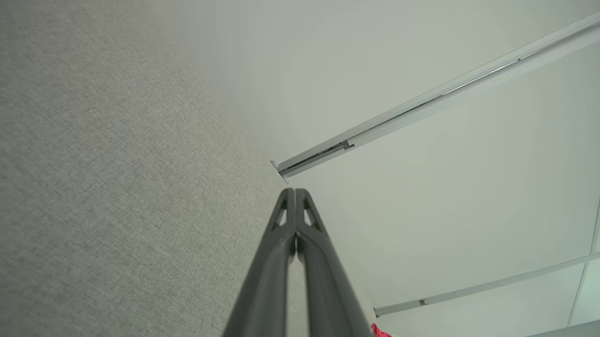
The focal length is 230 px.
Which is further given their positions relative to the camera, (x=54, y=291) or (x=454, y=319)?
(x=454, y=319)

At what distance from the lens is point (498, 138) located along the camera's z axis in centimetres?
73.7

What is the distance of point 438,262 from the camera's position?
1073 millimetres

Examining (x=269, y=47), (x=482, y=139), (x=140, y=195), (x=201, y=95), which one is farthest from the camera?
(x=482, y=139)

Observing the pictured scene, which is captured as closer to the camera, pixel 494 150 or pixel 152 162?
pixel 152 162

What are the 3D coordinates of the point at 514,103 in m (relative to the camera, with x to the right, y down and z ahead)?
(0.648, -0.230, 0.676)

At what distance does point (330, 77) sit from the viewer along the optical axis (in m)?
0.66

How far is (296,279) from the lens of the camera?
1.089 feet

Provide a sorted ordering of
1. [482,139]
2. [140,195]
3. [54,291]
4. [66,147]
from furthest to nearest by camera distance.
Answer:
[482,139] > [140,195] > [66,147] > [54,291]

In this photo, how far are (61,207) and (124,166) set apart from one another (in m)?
0.05

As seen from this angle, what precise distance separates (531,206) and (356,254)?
2.388 ft

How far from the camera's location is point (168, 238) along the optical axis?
0.603 ft

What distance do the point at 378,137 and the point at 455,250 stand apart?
0.69 meters

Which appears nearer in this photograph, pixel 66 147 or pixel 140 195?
pixel 66 147

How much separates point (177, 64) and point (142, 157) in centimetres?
18.0

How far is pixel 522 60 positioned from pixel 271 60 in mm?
705

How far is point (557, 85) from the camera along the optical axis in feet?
2.09

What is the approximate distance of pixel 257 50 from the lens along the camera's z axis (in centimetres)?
62.8

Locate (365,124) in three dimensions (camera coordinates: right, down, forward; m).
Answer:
(0.203, -0.174, 0.737)

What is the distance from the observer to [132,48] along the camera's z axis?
9.38 inches

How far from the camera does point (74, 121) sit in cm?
15.5

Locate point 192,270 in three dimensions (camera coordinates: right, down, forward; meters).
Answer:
(-0.092, 0.078, 0.191)

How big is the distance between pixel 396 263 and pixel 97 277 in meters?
1.16
